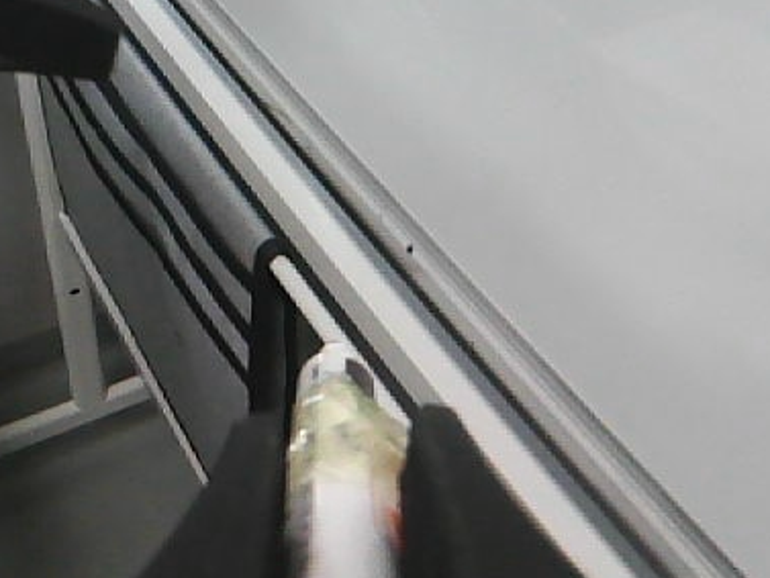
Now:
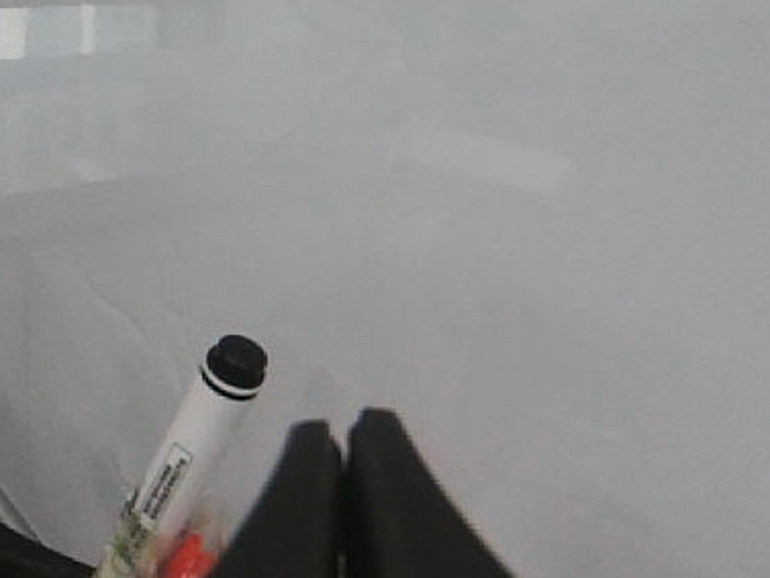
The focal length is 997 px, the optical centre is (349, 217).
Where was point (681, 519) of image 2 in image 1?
out of view
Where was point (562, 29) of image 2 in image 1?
out of view
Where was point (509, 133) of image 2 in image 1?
out of view
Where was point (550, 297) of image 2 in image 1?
out of view
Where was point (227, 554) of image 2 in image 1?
on the gripper
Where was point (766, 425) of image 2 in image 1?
out of view
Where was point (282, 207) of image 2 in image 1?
out of view
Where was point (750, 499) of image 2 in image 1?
out of view
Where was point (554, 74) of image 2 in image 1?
out of view
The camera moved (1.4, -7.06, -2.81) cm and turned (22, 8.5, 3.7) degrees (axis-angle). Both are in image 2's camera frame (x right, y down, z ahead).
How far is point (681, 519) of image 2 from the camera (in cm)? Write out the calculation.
Match in image 1: out of view, so can't triangulate
Depth by eye ~ 19.8 cm
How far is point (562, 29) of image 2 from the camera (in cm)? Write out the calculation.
Match in image 1: out of view, so can't triangulate
Depth by eye ~ 20.0 cm
